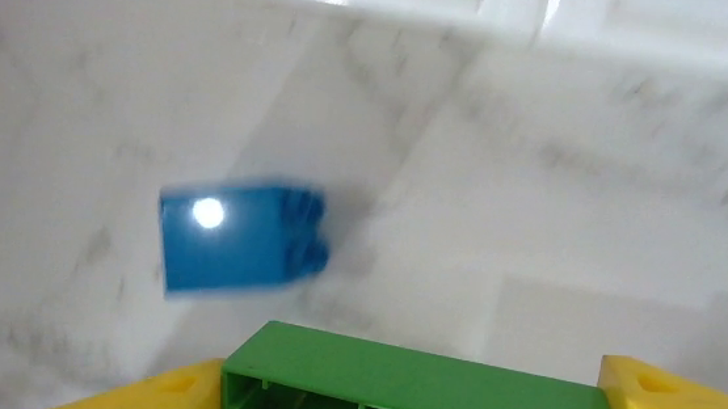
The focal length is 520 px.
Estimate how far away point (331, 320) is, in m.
0.176
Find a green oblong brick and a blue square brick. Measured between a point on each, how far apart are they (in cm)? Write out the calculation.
Green oblong brick: pixel (416, 399), depth ~ 8.1 cm
Blue square brick: pixel (242, 233), depth ~ 14.9 cm
Gap in the image plane ~ 5.4 cm
Depth gap = 14.9 - 8.1 = 6.8 cm
Total distance = sqrt(gap in the image plane**2 + depth gap**2) = sqrt(5.4**2 + 6.8**2) = 8.7 cm
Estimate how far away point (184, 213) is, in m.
0.152
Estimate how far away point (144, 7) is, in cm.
19.2
